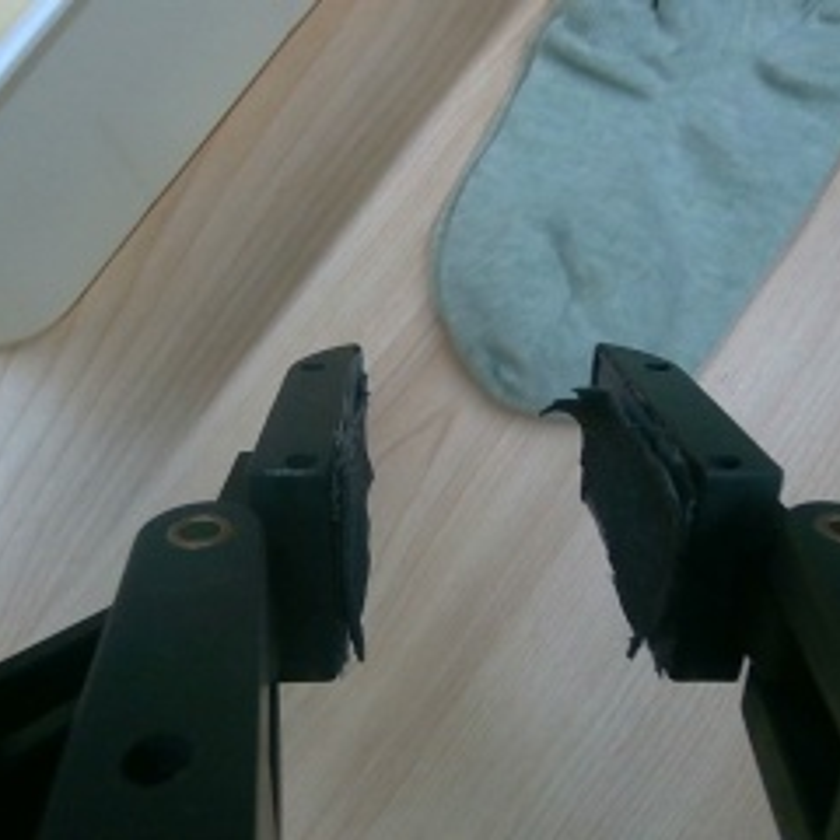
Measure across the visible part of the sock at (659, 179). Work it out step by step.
Real size: about 8.1 cm
Endpoints: (507, 98), (785, 247)
Apparent size = sqrt((785 - 507)^2 + (247 - 98)^2) = 315 px
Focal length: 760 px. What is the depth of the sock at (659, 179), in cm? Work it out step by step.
Depth = focal length * real size / apparent size = 760 * 8.1 / 315 = 19.5 cm
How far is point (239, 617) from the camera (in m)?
0.06
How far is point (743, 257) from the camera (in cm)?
19.3
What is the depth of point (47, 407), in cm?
18.5
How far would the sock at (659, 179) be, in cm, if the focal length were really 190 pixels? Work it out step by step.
Depth = focal length * real size / apparent size = 190 * 8.1 / 315 = 4.9 cm
